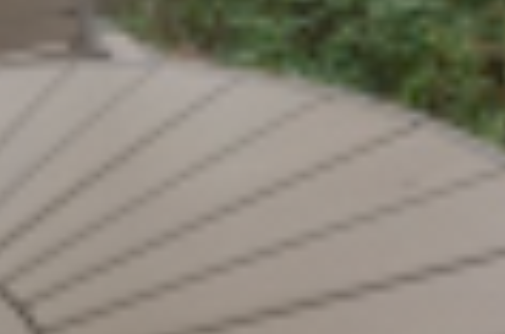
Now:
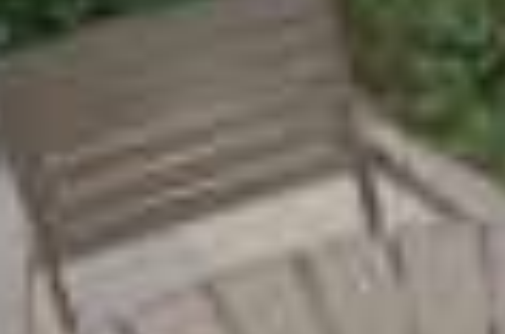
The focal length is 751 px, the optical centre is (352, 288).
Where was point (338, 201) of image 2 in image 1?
hidden
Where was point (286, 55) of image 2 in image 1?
out of view
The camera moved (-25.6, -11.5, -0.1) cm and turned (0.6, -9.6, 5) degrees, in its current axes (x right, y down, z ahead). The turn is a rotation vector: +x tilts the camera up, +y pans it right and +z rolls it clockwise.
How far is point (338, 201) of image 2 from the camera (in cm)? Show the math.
In image 1: hidden, so can't triangulate
Estimated depth ≈ 223.9 cm
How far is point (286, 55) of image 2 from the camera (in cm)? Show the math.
In image 1: out of view, so can't triangulate
Estimated depth ≈ 103.7 cm
